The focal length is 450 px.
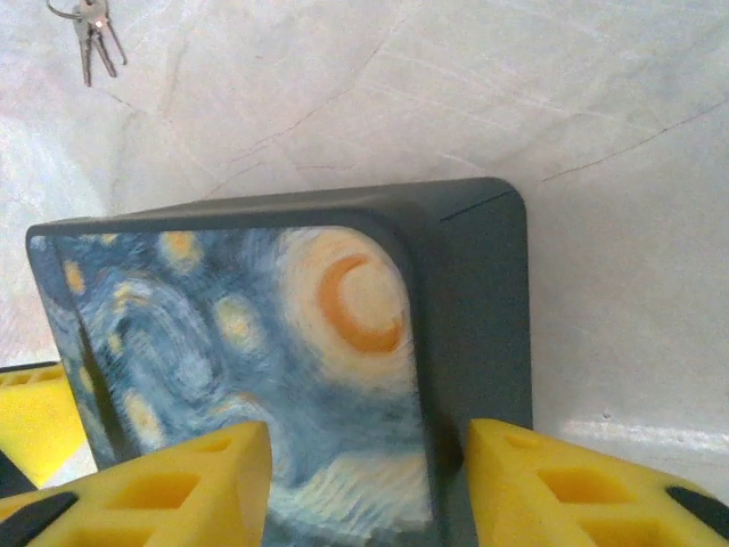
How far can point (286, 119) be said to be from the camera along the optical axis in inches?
7.03

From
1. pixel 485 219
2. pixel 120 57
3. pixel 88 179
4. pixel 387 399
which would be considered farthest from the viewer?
pixel 88 179

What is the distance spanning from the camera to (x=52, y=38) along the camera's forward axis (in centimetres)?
26.1

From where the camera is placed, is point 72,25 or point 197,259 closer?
point 197,259

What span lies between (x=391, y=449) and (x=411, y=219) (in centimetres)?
4.6

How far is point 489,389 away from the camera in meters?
0.11

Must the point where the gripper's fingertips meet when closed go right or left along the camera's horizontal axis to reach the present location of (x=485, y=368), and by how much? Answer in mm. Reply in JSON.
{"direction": "right", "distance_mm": 28}

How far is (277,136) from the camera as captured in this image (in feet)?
0.60

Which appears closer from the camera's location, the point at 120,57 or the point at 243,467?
the point at 243,467

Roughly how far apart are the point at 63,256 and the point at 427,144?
13.1cm

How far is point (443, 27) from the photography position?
0.442ft

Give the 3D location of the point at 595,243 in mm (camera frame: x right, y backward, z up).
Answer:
(68, -127, 9)

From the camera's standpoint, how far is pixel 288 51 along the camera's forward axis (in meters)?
0.17

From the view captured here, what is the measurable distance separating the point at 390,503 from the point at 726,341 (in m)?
0.10

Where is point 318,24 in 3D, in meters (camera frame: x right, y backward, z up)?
(-0.015, -0.158, 0.089)

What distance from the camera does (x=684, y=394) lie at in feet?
0.41

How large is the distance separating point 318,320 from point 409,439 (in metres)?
0.03

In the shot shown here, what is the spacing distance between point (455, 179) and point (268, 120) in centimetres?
8.7

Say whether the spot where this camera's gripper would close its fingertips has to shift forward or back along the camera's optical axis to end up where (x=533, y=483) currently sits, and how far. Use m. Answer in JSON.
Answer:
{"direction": "back", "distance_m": 0.028}

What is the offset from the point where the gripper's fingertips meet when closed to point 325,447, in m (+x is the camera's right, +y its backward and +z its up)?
(-0.009, -0.009, -0.004)

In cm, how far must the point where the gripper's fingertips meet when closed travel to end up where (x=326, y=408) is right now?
1.1

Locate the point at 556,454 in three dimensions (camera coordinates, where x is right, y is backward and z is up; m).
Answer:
(0.032, -0.073, -0.029)

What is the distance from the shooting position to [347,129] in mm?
164

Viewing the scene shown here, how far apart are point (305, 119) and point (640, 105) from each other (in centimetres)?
11.2

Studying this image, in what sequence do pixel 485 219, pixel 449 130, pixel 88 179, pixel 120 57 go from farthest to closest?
1. pixel 88 179
2. pixel 120 57
3. pixel 449 130
4. pixel 485 219

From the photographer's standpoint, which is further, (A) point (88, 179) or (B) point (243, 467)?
(A) point (88, 179)

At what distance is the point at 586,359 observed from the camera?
13.8cm
